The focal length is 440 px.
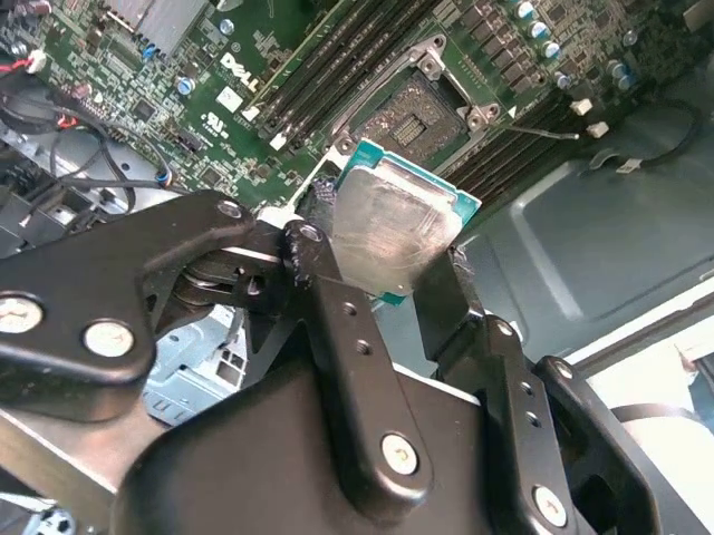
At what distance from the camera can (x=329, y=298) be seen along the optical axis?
8.6cm

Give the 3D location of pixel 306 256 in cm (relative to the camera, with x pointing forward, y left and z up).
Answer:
(10.1, 1.1, 0.2)

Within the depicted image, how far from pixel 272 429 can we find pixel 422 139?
0.258 m

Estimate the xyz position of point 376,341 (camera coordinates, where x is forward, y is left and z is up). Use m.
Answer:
(0.082, -0.004, -0.014)

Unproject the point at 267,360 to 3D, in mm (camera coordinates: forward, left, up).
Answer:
(98, 19, -21)

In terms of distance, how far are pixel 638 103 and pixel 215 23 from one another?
0.264m

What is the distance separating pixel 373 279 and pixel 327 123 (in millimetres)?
166

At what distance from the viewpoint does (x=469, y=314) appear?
123 millimetres

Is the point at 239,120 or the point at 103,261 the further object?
the point at 239,120

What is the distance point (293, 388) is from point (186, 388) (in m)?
0.281

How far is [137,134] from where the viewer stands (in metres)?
0.294

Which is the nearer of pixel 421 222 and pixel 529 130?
pixel 421 222

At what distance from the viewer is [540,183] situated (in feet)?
1.015

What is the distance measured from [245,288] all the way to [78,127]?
10.19 inches

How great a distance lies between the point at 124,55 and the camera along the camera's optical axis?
26.6 cm

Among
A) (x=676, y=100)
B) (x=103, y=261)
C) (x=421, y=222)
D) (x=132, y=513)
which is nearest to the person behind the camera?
(x=132, y=513)

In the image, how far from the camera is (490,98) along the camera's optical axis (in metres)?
0.278

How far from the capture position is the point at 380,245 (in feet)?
0.487

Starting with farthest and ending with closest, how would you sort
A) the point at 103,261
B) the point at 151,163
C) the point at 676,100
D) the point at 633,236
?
the point at 151,163 > the point at 676,100 > the point at 633,236 > the point at 103,261

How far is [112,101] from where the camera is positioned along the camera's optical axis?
0.928 ft

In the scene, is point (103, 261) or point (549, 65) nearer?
point (103, 261)

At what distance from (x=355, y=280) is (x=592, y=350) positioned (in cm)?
11.9

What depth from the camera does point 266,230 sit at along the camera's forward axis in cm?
11.6
